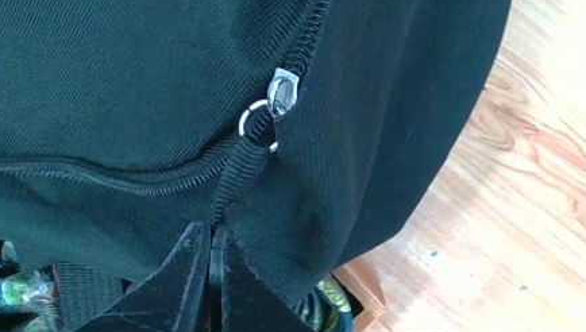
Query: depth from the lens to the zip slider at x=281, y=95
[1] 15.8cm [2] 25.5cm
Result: [1] 15.8cm
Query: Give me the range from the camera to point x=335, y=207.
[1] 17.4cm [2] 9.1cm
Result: [1] 17.4cm
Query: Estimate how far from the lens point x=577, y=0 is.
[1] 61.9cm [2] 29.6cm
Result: [2] 29.6cm
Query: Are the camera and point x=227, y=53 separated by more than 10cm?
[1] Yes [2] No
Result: [1] Yes
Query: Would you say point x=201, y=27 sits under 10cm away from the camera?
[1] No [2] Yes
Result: [1] No
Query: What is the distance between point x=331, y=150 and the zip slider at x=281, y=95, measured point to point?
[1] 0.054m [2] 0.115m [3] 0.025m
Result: [3] 0.025m
